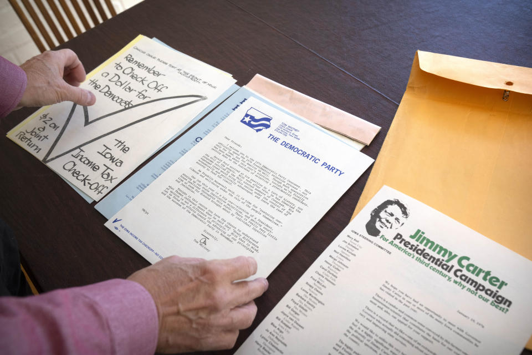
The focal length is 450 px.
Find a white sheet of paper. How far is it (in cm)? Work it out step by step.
Pixel: (243, 190)
Edge pixels: (121, 237), (353, 148)
Apparent size = √((353 − 121)² + (237 − 148)²) = 248 px
True size ≈ 30.7 cm
Distance from the camera = focal length × true size ÷ apparent size = 450 × 30.7 ÷ 248 = 55.7 cm
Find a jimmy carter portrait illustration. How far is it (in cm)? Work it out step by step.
Pixel: (387, 217)
Edge pixels: (366, 230), (405, 206)
Apparent size = √((405 − 366)² + (230 − 206)²) = 46 px
True size ≈ 5.3 cm
Distance from the camera = focal length × true size ÷ apparent size = 450 × 5.3 ÷ 46 = 51.8 cm
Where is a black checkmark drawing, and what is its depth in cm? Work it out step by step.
Pixel: (111, 115)
Edge pixels: (42, 160), (204, 96)
Apparent size = √((204 − 42)² + (160 − 96)²) = 174 px
True size ≈ 25.2 cm
Distance from the camera = focal length × true size ÷ apparent size = 450 × 25.2 ÷ 174 = 65.2 cm
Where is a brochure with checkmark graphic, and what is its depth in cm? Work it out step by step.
Pixel: (122, 115)
Edge pixels: (40, 160), (208, 65)
Apparent size = √((208 − 40)² + (160 − 65)²) = 193 px
True size ≈ 27.7 cm
Distance from the camera = focal length × true size ÷ apparent size = 450 × 27.7 ÷ 193 = 64.6 cm
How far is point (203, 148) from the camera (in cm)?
59.9
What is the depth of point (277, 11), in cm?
75.0
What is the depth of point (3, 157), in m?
0.617
